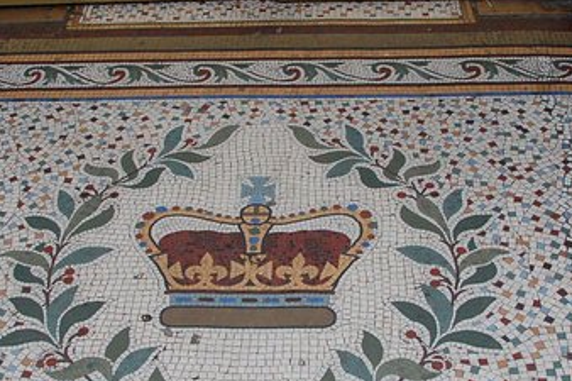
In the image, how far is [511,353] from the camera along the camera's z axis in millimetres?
1861

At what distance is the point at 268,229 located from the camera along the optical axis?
218 cm

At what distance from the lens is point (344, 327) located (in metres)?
1.93

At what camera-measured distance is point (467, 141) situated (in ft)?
7.89

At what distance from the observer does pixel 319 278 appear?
80.6 inches

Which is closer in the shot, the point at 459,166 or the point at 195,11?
the point at 459,166

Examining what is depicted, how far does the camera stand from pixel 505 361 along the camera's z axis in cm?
185

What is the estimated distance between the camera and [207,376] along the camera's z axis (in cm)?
185

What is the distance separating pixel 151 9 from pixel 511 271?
158 cm

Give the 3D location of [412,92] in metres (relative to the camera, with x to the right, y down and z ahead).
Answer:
(0.36, -0.28, 2.59)

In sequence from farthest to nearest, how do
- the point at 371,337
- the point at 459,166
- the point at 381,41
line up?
the point at 381,41, the point at 459,166, the point at 371,337

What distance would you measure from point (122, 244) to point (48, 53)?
94cm

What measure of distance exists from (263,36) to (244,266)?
1.02 meters

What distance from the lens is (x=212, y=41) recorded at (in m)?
2.86

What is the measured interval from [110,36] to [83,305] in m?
1.16

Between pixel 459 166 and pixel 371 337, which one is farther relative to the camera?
pixel 459 166

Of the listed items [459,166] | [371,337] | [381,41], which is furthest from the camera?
[381,41]

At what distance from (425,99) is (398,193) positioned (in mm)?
422

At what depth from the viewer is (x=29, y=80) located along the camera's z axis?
2.72 meters

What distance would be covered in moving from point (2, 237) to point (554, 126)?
144cm

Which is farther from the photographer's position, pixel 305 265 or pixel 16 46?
pixel 16 46

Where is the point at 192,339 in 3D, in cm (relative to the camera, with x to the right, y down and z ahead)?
(-20, 31, 193)

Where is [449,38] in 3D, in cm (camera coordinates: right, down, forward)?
(50, -47, 281)
